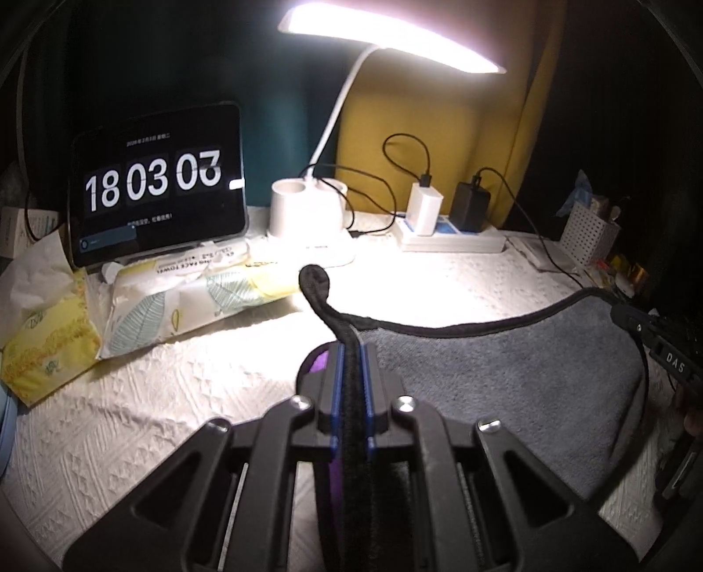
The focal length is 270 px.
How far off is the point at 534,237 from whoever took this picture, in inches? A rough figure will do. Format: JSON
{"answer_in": 17}

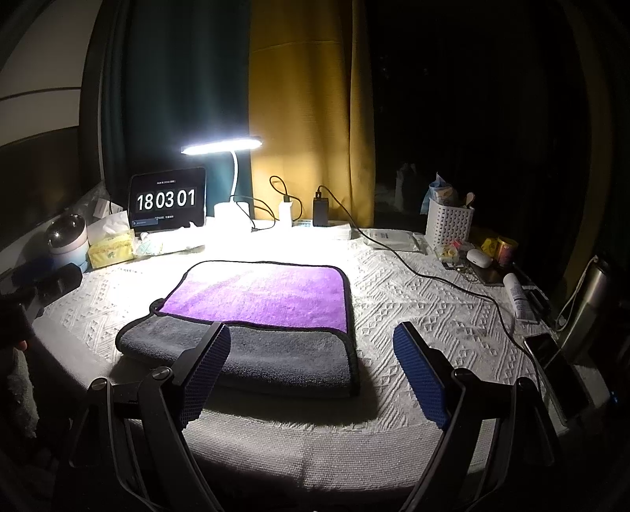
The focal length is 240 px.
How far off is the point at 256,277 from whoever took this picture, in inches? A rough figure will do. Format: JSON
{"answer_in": 17}

